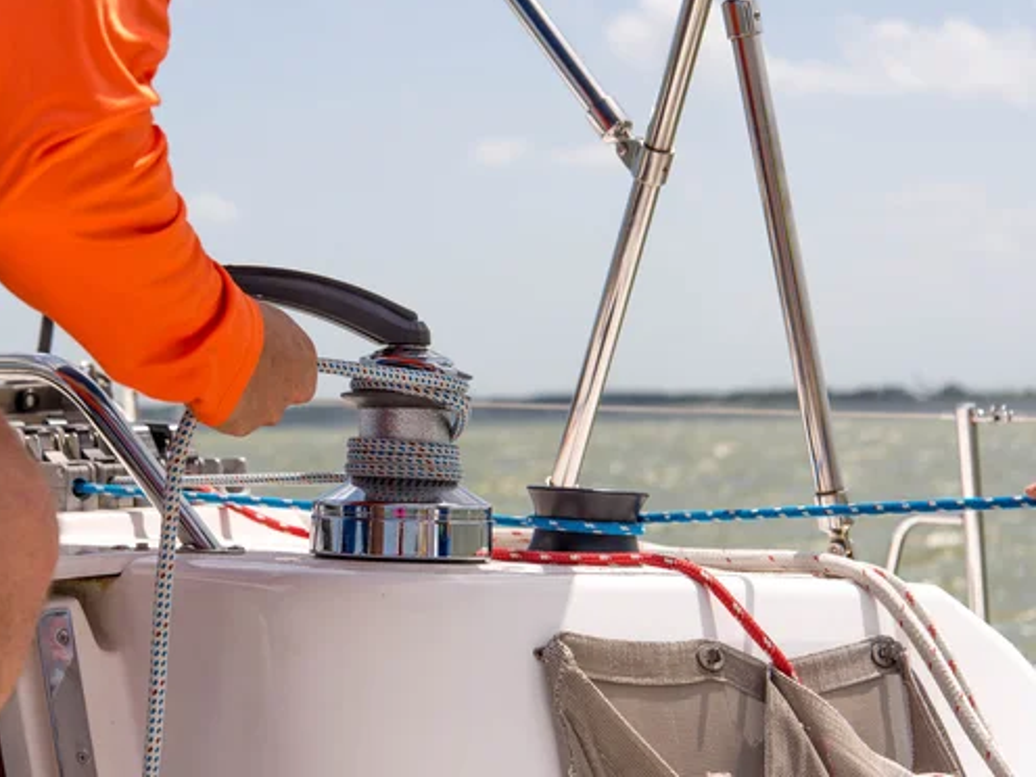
**For my lab report, what is the width of the black winch handle?**
0.04 meters.

**Is the width of the winch located at (389, 431) above 0.08 meters? Answer yes or no.**
Yes.

**please estimate depth for the winch located at (389, 431)**
2.19 meters.

**The stainless steel tube located at (786, 251) and the shiny chrome fitting located at (404, 525): which of them is farther from the lens?**
The stainless steel tube.

**What depth would a depth sensor at the camera report for the black winch handle?**
2.18 meters.

